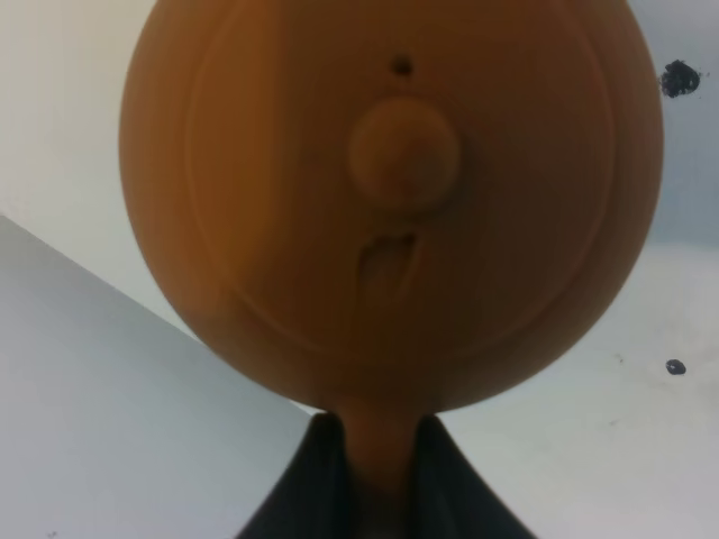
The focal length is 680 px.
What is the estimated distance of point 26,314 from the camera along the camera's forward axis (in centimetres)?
42.3

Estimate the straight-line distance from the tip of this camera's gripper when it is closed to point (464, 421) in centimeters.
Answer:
23.6

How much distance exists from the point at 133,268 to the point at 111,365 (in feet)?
0.239

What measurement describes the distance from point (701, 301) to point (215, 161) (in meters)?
0.189

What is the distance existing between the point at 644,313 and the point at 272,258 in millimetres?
187

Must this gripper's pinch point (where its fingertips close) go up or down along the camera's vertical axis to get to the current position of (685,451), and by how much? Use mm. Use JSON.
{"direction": "down", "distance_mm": 45}

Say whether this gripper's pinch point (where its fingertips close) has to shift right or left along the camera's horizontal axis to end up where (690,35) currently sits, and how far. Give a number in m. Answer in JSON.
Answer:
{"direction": "right", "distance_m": 0.077}

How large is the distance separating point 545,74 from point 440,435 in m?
0.056

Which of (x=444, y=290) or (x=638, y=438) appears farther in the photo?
(x=638, y=438)

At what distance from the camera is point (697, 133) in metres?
0.187

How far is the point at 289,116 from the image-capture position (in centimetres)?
8.9

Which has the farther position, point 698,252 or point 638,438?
point 638,438

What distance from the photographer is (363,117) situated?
0.088 metres

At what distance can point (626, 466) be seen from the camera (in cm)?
31.5

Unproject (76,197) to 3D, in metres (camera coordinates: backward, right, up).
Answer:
(-0.363, -0.152, 0.040)

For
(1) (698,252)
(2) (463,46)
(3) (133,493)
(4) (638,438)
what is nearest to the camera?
(2) (463,46)

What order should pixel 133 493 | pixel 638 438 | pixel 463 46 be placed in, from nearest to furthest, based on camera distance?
pixel 463 46 → pixel 638 438 → pixel 133 493

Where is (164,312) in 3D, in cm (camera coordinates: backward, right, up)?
(-42.7, -12.5, -2.5)

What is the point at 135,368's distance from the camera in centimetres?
43.2

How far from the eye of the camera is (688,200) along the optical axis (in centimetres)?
20.3

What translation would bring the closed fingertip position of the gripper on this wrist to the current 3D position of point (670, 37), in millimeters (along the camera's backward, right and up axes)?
(-48, 73, 89)

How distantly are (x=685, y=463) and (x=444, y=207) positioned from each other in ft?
0.835

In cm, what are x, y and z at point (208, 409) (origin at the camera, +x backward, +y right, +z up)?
(-43.7, -10.0, -8.7)

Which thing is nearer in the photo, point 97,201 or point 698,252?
point 698,252

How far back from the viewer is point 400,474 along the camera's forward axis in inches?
3.97

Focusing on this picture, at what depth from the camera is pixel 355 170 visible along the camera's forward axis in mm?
89

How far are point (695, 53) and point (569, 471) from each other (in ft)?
0.750
